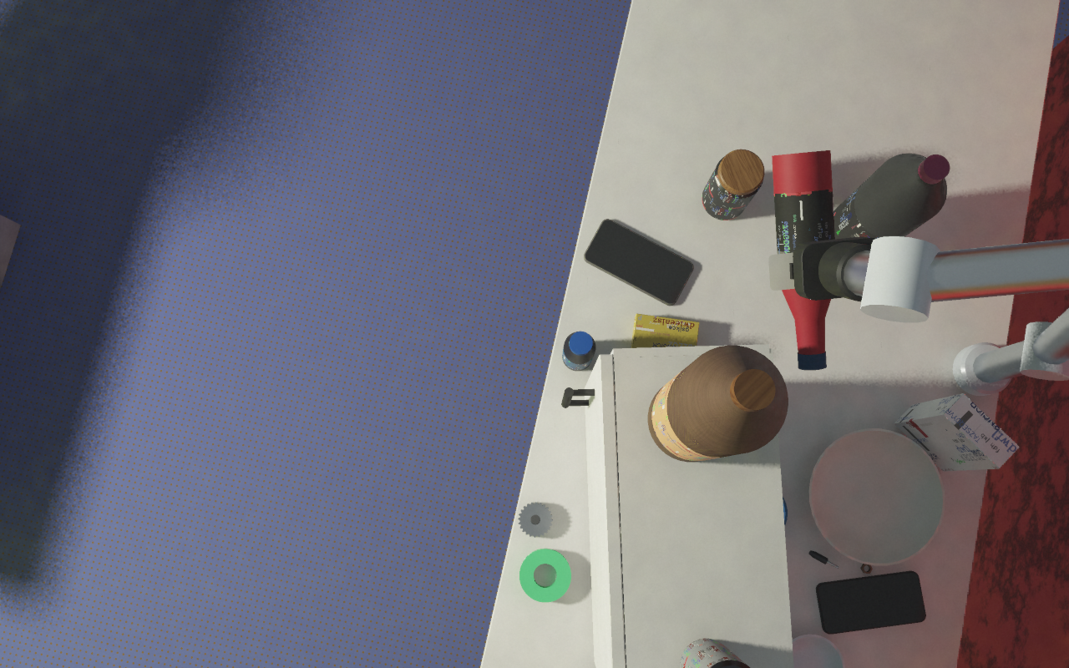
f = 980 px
(1) Please report the distance between the lens and the bowl at [877, 497]. Use metres.
Solution: The bowl at [877, 497] sits about 1.36 m away.
(2) The bottle at [797, 225] or the jar at [733, 184]: which one is farther away from the camera?
Solution: My answer is the jar.
(3) Estimate the camera's range to pixel [964, 376]. Use metres.
Solution: It's about 1.35 m away.
(4) How far into the scene is pixel [956, 653], counting from the camera, in metres?
Solution: That's 1.33 m.
(5) Does the gap between the lens and pixel [65, 49] exceed 1 m? True or false?
Solution: true
(6) At what distance from the camera does pixel [278, 482] appear, in metres?
Solution: Its depth is about 2.25 m.
(7) Which is further off, pixel [17, 369] or pixel [538, 513]?
Solution: Pixel [17, 369], it's more distant.
(8) Please tell me the depth of pixel [37, 164] as seen from the camera. Use metres.
Solution: Pixel [37, 164] sits about 2.38 m away.
